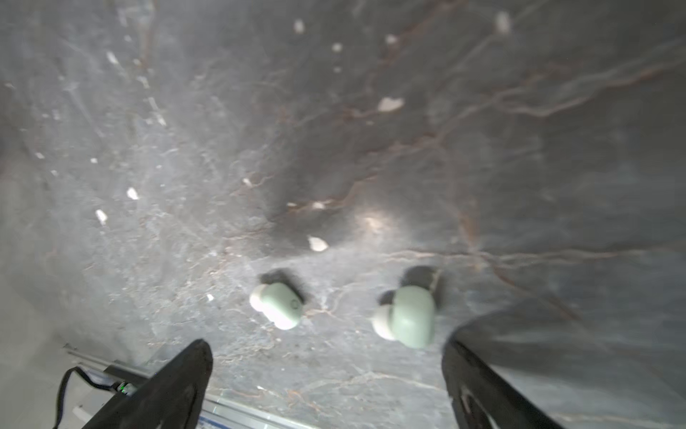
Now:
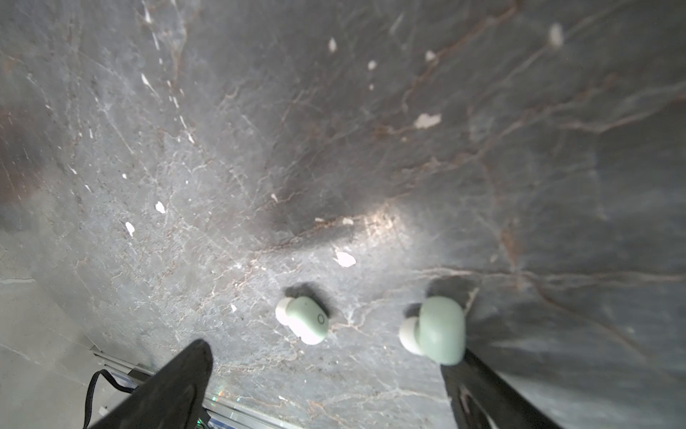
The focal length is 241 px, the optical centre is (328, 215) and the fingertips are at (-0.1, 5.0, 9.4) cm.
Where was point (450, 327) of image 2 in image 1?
[421, 313]
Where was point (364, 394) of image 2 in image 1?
[339, 379]
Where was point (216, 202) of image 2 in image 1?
[189, 187]
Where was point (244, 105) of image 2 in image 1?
[214, 86]
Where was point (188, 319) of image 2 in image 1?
[164, 311]
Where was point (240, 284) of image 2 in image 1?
[216, 272]
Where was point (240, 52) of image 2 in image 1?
[209, 31]
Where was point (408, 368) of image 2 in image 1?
[380, 351]
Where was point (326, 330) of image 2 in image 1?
[300, 316]
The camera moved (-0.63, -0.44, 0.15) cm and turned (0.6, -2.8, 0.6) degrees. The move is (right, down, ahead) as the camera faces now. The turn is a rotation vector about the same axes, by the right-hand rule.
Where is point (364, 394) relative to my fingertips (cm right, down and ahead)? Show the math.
In image 1: (339, 379)
Lens distortion: small
With the camera's turn undone = (339, 379) rotated by (-0.6, 2.8, -0.6) degrees = (353, 383)
Shift in x = 353 - 364 = -11 px
Pixels from centre = 353 - 328 = 25 px
Depth = (focal length * move right - pixels from centre * move ahead) / shift = (241 * (-0.63) - 25 * 0.15) / (-11) = (-151.83 - 3.75) / (-11) = -155.58 / (-11) = 14.1 cm
Right of the camera: about 2.1 cm
Down from the camera: about 9.8 cm
From the fingertips = (right, down, depth) - fingertips = (2.1, 9.8, 14.1) - (-0.1, 5.0, 9.4) = (2.2, 4.8, 4.7) cm
Between the fingers? no
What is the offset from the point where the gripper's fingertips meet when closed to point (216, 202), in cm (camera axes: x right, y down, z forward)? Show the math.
In image 1: (189, 187)
Lens distortion: small
With the camera's turn undone = (189, 187) rotated by (-0.6, 2.8, -0.6) degrees = (204, 192)
Shift in x = 204 - 216 = -12 px
Pixels from centre = 204 - 328 = -124 px
Depth = (focal length * move right - pixels from centre * move ahead) / shift = (241 * (-0.63) - (-124) * 0.15) / (-12) = (-151.83 - (-18.6)) / (-12) = -133.23 / (-12) = 11.1 cm
Right of the camera = (x - centre x) * depth / focal length = (216 - 328) * 11.1 / 241 = -5.2 cm
Down from the camera = (y - centre y) * depth / focal length = (202 - 215) * 11.1 / 241 = -0.6 cm
From the fingertips = (right, down, depth) - fingertips = (-5.2, -0.6, 11.1) - (-0.1, 5.0, 9.4) = (-5.1, -5.6, 1.7) cm
Between the fingers? no
